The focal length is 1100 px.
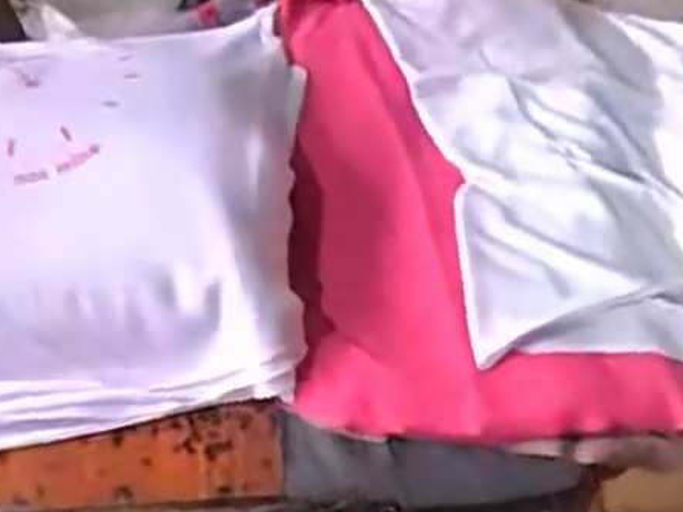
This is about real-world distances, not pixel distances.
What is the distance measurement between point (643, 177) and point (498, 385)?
230 mm

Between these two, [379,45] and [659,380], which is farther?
[379,45]

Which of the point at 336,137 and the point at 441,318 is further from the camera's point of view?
the point at 336,137

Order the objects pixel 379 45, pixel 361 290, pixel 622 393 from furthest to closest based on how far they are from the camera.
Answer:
pixel 379 45 > pixel 361 290 > pixel 622 393

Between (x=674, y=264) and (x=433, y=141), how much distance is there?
21.6 cm

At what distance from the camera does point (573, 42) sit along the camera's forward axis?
92.5 centimetres

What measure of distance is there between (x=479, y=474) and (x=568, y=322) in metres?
0.122

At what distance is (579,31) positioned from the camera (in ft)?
3.077

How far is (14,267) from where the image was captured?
79.0 cm

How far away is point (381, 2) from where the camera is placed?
3.273 ft

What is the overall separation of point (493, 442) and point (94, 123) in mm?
377

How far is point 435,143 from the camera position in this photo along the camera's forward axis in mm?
893

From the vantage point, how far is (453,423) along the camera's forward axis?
2.461 feet

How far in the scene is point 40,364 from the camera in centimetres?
78.3

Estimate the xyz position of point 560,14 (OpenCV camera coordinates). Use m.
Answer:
(0.189, -0.208, 0.959)

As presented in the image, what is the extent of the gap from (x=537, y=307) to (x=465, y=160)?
15.5 cm

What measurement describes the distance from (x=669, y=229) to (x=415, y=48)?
25.9cm

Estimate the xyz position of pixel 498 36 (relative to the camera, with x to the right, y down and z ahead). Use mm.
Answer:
(132, -186, 941)

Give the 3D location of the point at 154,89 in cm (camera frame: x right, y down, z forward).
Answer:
(-14.6, -13.0, 86.0)

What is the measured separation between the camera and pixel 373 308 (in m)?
0.807

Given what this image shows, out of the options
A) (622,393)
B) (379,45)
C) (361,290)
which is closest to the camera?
(622,393)

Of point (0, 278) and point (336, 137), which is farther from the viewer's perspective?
point (336, 137)

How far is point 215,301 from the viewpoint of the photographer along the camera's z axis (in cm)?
75.6
